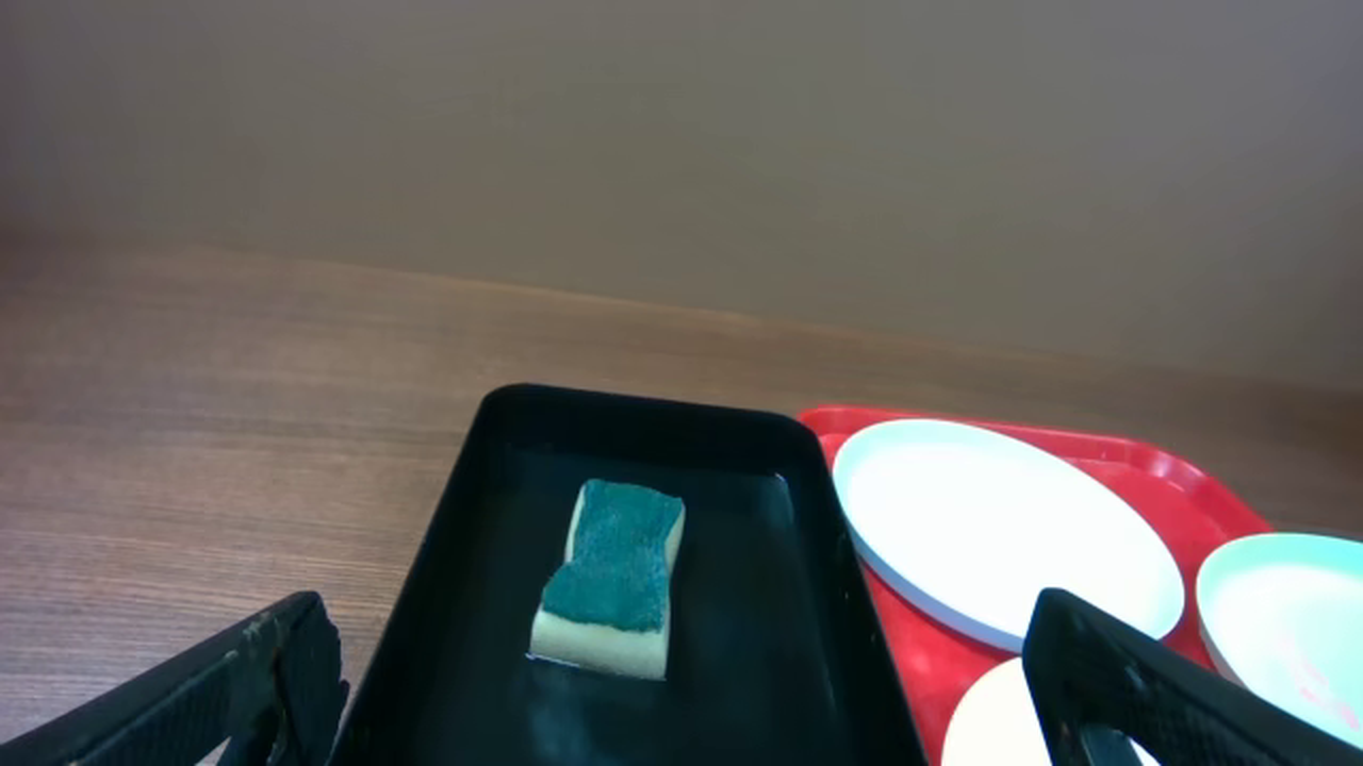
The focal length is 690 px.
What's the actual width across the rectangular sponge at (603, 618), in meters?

0.046 meters

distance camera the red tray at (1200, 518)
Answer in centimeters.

44.9 centimeters

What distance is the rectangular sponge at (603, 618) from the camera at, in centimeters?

27.0 centimeters

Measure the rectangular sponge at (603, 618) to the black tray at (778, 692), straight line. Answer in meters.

0.081 meters

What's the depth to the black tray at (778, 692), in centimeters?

28.5 centimeters

